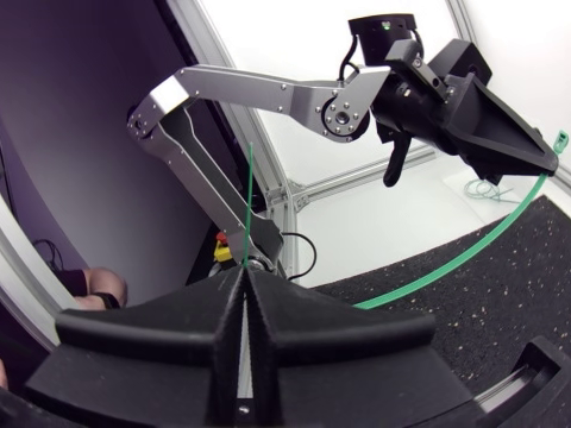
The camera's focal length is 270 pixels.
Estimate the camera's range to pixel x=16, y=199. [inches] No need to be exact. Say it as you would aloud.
thirty inches

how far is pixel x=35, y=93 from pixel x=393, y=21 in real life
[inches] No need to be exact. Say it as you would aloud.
sixty-two inches

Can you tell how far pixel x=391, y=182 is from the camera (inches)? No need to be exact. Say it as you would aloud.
ten inches

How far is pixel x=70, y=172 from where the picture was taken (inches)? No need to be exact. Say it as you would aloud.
forty-two inches

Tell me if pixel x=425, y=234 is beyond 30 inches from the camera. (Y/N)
N

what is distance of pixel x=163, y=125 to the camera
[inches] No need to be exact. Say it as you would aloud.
twelve inches

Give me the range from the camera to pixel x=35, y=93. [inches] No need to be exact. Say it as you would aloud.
thirty-three inches

